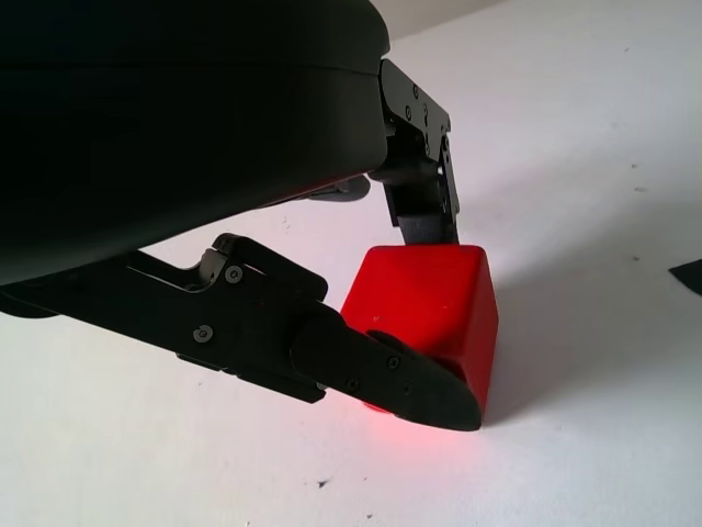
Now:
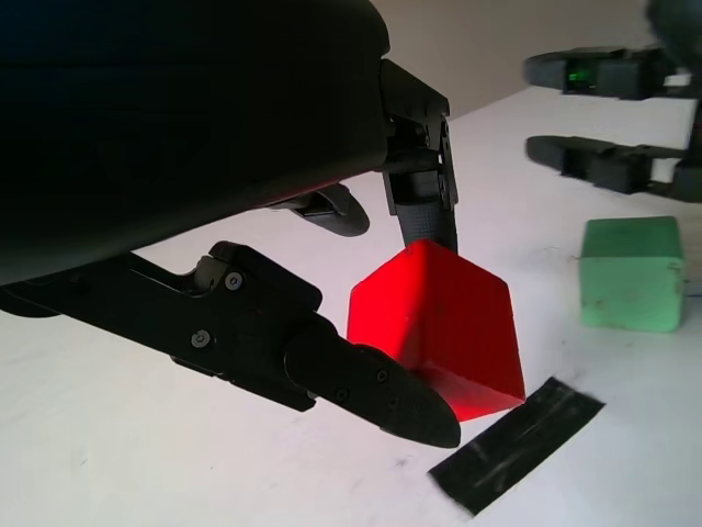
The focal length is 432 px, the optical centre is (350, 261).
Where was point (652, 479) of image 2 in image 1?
out of view
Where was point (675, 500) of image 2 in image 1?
out of view
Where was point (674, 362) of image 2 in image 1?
out of view
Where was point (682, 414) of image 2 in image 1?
out of view
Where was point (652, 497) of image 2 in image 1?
out of view
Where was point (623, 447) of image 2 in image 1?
out of view
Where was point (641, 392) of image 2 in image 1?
out of view
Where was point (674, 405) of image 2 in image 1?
out of view
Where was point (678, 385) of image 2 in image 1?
out of view
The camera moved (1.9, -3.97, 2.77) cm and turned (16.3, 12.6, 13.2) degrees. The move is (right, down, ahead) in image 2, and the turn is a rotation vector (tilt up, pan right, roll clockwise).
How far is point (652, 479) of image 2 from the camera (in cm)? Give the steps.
Match in image 1: out of view, so can't triangulate
Depth ≈ 16.7 cm
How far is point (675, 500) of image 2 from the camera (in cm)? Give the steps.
Match in image 1: out of view, so can't triangulate
Depth ≈ 16.0 cm
